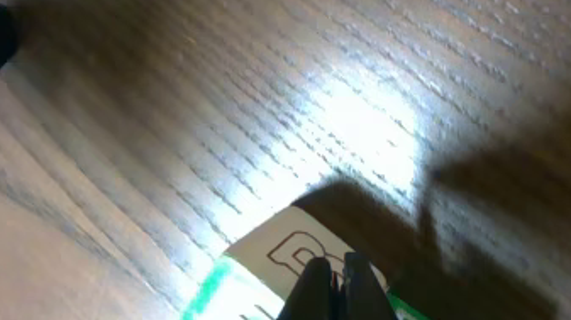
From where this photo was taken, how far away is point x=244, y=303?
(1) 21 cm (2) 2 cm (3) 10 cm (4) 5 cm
(3)
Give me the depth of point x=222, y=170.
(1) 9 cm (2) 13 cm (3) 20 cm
(2)
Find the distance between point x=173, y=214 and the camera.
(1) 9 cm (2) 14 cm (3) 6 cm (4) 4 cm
(2)
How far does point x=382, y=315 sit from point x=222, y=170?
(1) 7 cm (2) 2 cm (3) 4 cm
(1)
